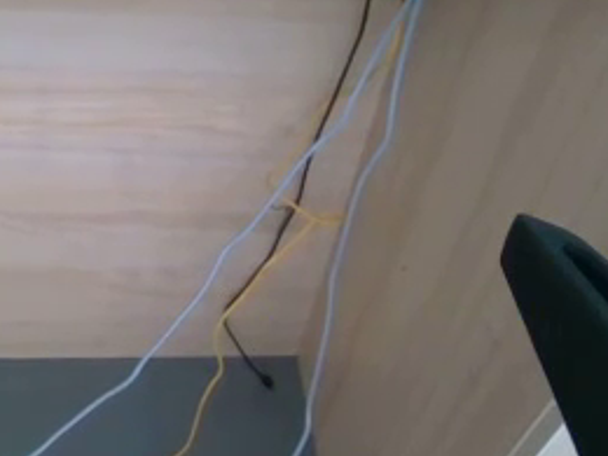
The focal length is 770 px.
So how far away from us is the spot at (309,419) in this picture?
123.4 centimetres
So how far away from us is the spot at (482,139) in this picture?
77.3 centimetres
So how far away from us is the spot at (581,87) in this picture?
64.3 centimetres
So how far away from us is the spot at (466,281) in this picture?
79.5 centimetres
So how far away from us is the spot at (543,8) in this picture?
69.1 centimetres
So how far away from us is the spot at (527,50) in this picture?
71.0 centimetres
